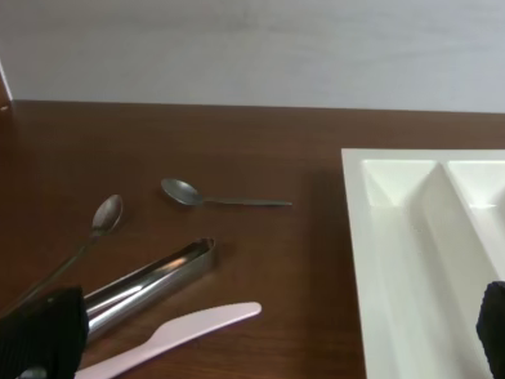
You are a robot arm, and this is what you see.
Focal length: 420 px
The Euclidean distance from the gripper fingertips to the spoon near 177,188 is 34.4 cm.
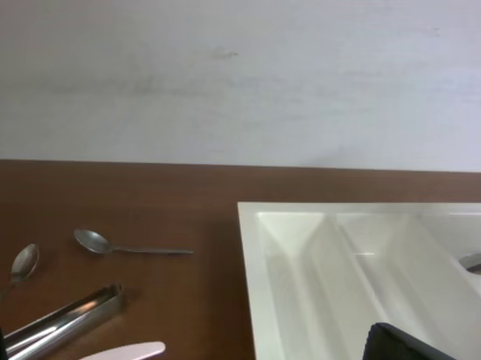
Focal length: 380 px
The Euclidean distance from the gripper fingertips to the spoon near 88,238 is 34.4 cm.
